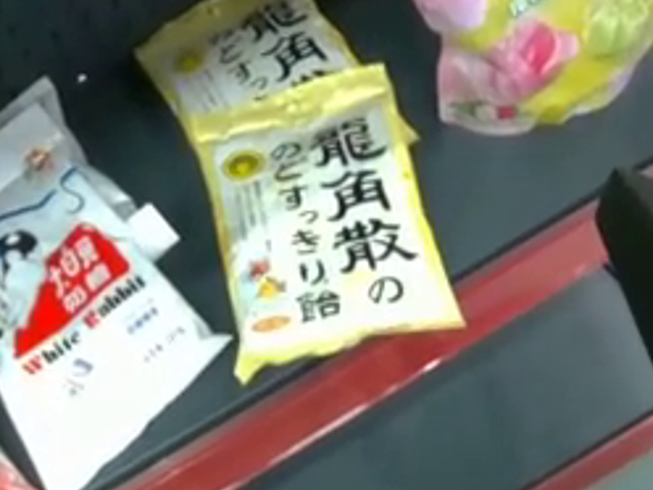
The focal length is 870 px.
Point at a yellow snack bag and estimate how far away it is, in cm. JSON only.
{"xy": [327, 246], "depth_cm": 51.6}
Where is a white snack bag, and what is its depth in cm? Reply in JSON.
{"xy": [46, 293], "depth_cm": 52.8}
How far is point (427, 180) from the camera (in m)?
0.55
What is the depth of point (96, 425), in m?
0.51
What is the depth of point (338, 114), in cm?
56.5
